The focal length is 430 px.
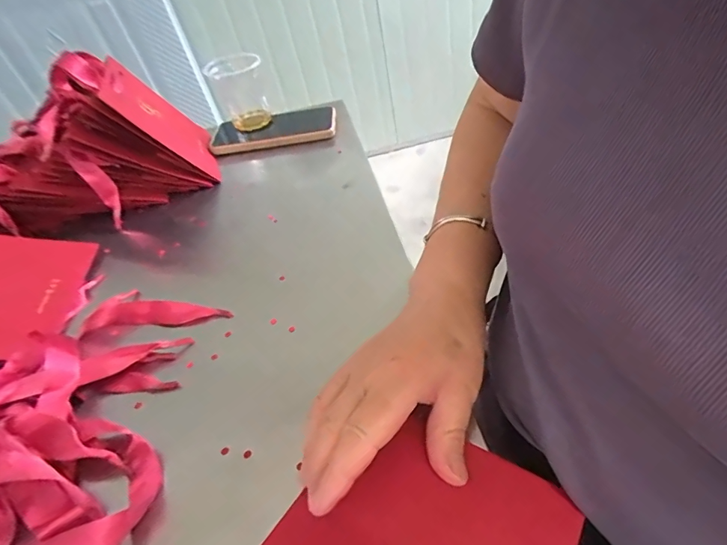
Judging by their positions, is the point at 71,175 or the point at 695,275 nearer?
the point at 695,275

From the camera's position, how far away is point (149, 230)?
508mm

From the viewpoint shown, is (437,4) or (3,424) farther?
(437,4)

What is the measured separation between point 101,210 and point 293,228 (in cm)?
23.2

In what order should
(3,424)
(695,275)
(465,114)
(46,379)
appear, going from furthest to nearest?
(465,114) → (46,379) → (3,424) → (695,275)

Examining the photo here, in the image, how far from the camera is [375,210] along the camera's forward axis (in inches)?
18.11

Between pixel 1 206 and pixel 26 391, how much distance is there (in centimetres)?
26.1

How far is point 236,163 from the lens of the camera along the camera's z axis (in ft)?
1.858

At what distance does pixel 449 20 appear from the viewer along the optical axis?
0.572 metres

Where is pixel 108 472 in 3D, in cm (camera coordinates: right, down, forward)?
(-16.8, 13.3, 30.1)

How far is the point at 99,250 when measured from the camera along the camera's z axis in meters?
0.465

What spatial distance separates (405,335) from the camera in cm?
25.2

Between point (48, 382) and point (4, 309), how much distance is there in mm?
140

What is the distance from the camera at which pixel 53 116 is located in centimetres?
45.8

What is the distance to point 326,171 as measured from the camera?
519mm

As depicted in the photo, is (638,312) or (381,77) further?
(381,77)

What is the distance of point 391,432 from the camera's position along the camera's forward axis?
22.5 centimetres

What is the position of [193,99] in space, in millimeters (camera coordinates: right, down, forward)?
(-855, -882, 2271)

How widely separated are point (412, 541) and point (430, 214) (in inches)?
62.56

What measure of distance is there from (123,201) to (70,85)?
0.123 m

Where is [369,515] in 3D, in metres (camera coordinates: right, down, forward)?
(0.004, 0.131, 0.231)

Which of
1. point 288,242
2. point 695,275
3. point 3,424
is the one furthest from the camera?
point 288,242

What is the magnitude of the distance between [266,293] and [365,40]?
30.1cm
